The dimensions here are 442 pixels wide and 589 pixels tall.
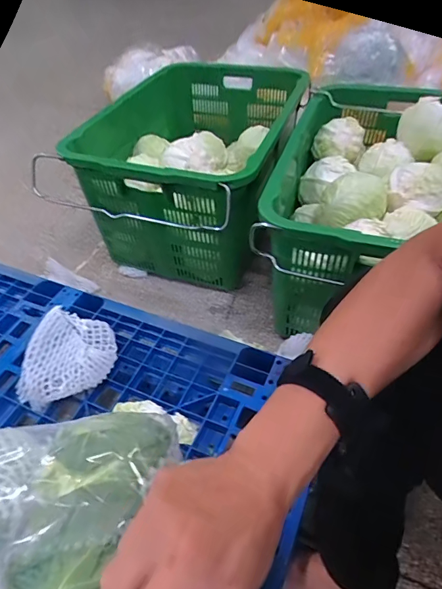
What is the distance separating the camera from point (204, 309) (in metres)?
1.022

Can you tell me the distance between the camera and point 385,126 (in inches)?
43.58

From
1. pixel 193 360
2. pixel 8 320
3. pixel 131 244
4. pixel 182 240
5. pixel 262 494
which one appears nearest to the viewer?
pixel 262 494

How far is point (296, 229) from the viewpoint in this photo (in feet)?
2.094

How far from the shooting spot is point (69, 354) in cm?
68.8

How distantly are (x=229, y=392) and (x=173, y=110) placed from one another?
1.125m

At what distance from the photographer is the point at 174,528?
236 millimetres

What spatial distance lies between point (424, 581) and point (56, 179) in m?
1.529

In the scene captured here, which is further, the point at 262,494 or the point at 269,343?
the point at 269,343

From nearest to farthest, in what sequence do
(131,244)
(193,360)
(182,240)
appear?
(193,360), (182,240), (131,244)

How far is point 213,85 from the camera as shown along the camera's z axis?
137.2cm

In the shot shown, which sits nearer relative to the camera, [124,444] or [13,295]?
[124,444]

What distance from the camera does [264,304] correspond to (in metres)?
1.001

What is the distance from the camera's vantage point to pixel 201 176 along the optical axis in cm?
78.0

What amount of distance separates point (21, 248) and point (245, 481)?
1276 millimetres

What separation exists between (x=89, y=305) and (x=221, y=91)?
3.067 feet

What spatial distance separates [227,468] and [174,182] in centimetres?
65.3

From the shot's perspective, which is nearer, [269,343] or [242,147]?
[269,343]

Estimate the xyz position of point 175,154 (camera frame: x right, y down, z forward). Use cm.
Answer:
(-11.4, -35.4, 98.4)

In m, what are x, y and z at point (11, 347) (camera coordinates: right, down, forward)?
(-0.423, 0.107, 0.788)

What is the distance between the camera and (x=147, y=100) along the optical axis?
4.244 feet

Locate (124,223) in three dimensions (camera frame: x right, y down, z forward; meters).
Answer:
(-0.245, -0.180, 0.993)

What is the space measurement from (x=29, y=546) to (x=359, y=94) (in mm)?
1072
